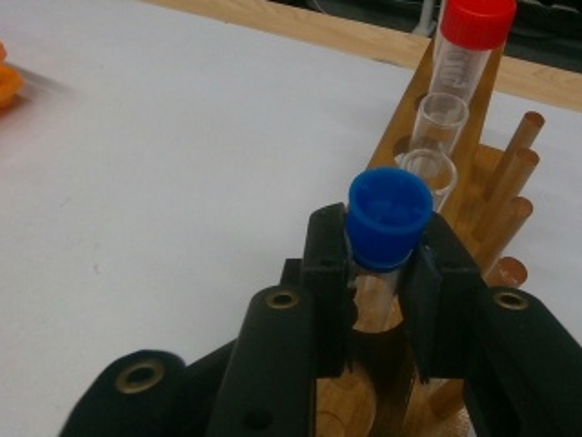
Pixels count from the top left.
Find the depth of the blue cap @ (390, 195). In mm, please. Answer in JSON.
Answer:
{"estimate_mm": 85}
Would you mind estimating how wide the blue cap @ (390, 195) is? In mm, please. Answer in JSON.
Answer:
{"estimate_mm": 15}
What is the maximum extent of the blue cap @ (390, 195)? In mm, please. Answer in JSON.
Answer:
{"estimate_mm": 22}
